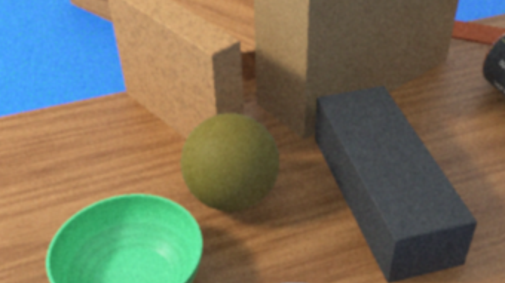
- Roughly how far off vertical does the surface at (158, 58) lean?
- 0 degrees.
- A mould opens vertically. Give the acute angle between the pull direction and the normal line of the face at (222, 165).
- 51 degrees.
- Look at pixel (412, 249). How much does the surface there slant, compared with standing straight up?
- 0 degrees.
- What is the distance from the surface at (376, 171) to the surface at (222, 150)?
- 101 millimetres.
